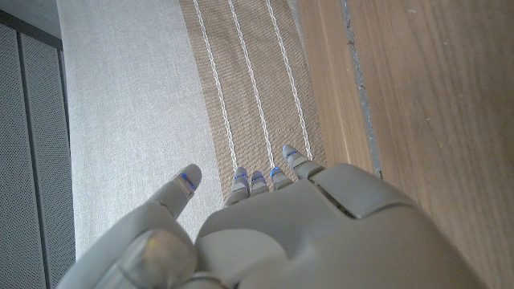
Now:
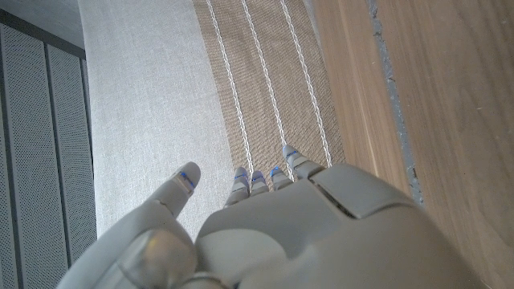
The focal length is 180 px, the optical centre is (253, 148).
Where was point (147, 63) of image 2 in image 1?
[130, 59]
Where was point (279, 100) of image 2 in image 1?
[263, 101]
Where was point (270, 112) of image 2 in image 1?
[254, 113]
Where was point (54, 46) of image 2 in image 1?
[28, 35]
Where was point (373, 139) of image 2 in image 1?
[349, 141]
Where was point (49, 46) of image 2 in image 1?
[22, 35]
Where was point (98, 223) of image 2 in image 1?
[76, 224]
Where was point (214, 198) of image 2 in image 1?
[199, 197]
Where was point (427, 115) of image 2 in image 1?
[390, 122]
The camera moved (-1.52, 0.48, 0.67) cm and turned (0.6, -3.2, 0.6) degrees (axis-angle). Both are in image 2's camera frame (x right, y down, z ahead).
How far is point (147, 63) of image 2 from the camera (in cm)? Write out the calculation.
In image 1: (130, 59)
Lens distortion: small, but non-square pixels can throw off triangulation
Depth ≈ 61.5 cm
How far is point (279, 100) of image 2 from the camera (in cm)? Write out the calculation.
In image 1: (263, 101)
Lens distortion: small
Without the rotation = (263, 101) rotated by (-0.6, 3.2, -0.6) degrees = (273, 103)
Disparity in x = 273 − 279 = -6 px, too small to triangulate
Depth ≈ 51.0 cm
